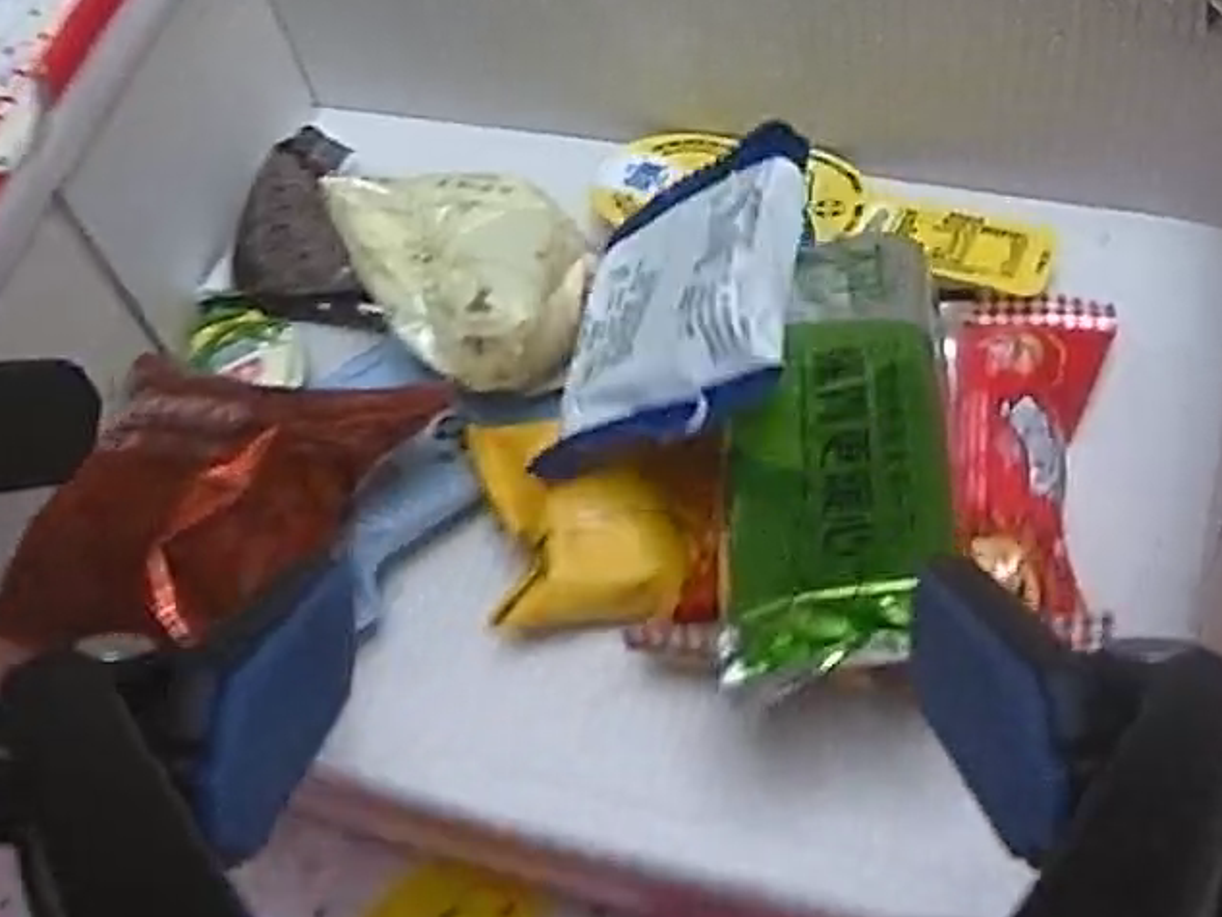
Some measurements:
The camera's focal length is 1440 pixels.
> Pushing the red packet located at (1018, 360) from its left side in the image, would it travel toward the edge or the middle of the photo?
The edge.
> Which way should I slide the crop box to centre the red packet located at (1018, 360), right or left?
Right.
